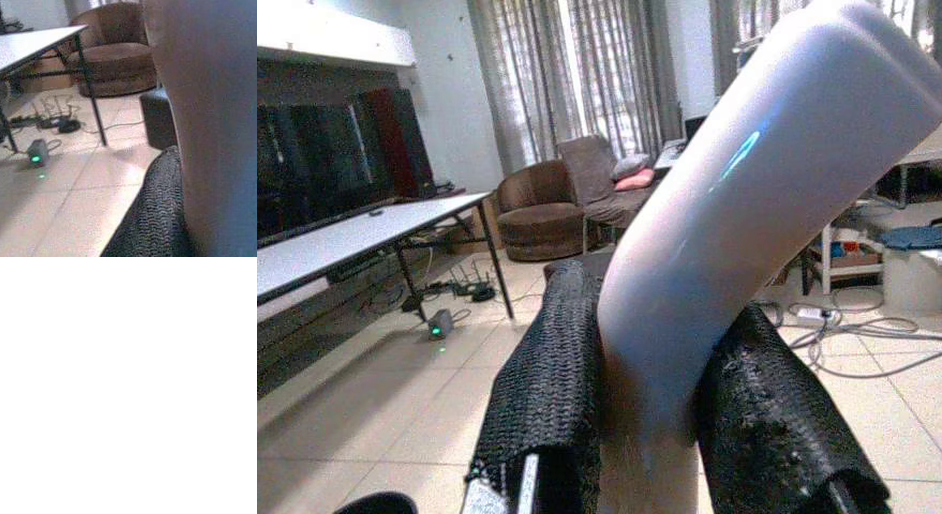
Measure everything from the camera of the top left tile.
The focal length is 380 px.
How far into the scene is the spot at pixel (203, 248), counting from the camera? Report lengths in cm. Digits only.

6.1

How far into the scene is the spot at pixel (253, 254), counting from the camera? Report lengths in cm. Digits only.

5.8

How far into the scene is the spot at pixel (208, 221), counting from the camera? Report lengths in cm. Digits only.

5.8

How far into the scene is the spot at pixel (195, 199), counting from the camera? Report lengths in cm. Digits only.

5.9

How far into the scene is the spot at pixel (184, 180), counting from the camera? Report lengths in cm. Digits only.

6.1

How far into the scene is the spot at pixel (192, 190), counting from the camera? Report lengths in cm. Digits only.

5.9

